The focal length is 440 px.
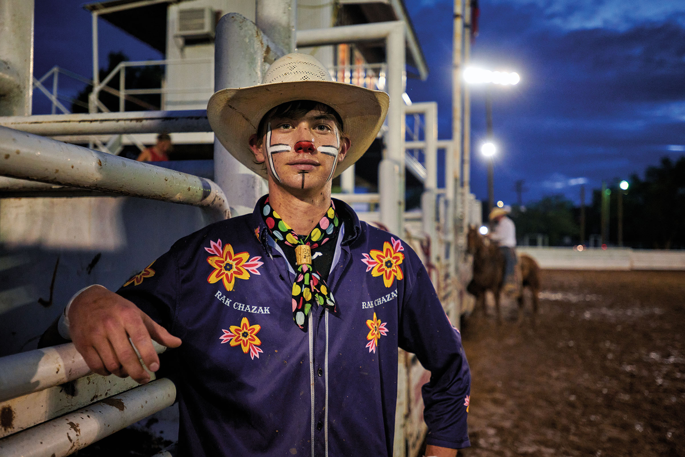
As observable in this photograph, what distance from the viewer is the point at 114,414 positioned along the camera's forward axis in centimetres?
99

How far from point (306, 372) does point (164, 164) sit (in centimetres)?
121

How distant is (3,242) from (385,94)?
155 centimetres

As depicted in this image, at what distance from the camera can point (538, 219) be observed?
208ft

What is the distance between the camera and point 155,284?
1263mm

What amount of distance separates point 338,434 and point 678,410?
520 centimetres

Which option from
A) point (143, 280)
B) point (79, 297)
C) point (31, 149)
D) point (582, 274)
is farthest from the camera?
point (582, 274)

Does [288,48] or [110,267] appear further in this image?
[288,48]

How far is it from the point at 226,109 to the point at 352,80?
35.4 ft

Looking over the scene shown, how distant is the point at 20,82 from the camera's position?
1853 millimetres

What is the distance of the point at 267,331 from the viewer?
1.33 meters

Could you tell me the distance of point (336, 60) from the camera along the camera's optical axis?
37.2ft

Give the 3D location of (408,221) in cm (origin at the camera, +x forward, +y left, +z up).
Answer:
(1202, -179, 19)

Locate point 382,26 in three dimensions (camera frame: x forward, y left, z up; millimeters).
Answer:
(3750, -336, 1699)

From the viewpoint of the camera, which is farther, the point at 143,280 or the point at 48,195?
the point at 48,195

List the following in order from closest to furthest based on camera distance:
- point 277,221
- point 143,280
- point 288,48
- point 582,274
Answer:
point 143,280, point 277,221, point 288,48, point 582,274

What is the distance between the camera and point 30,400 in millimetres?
1118

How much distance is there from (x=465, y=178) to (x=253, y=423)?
13.0m

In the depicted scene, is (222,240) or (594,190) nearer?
(222,240)

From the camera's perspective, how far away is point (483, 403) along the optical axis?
4.98 metres

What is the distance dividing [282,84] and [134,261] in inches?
33.6

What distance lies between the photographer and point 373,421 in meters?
1.42

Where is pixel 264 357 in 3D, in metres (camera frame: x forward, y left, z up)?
(1.32, 0.23, -0.38)
